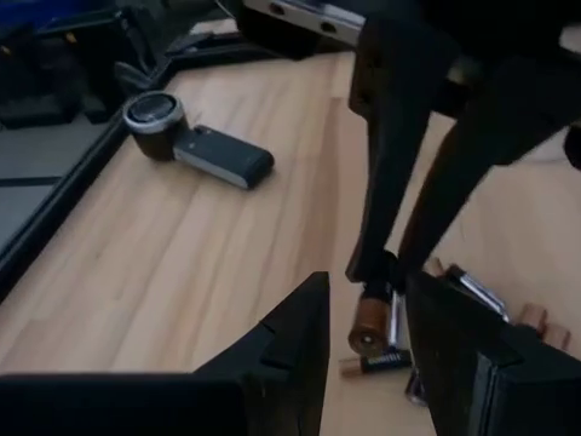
* **more distant: the surface at [10, 257] or the surface at [467, 178]:** The surface at [10, 257].
* **the surface at [475, 126] camera depth:** 11 cm.
* **farther of the surface at [39, 222] and the surface at [187, 322]:** The surface at [39, 222].
